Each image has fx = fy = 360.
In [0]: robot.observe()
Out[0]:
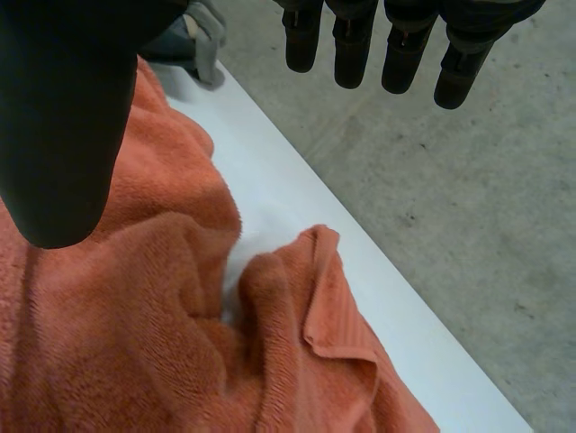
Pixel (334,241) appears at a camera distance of 0.33 meters.
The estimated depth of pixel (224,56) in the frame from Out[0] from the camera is 0.76 meters.
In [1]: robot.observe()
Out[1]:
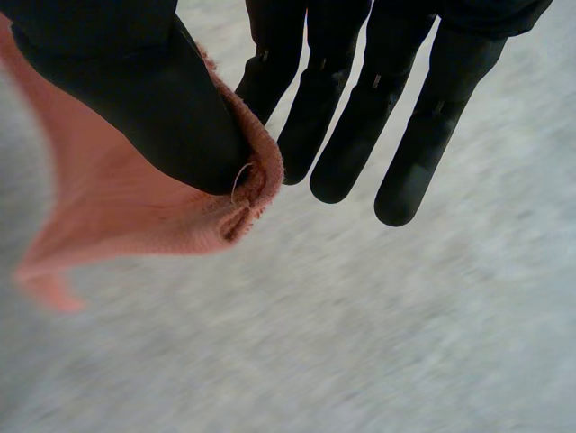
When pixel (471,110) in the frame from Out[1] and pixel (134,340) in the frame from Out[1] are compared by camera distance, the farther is pixel (471,110) in the frame from Out[1].
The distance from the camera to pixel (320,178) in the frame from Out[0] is 0.67 meters.
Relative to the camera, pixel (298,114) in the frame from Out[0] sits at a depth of 0.68 meters.
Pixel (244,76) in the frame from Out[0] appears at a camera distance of 0.73 meters.
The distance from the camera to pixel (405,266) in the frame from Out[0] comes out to 0.60 meters.
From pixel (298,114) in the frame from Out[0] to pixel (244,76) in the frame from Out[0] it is 0.16 meters.
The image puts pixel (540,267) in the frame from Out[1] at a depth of 0.61 meters.
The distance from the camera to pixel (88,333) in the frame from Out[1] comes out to 0.45 meters.
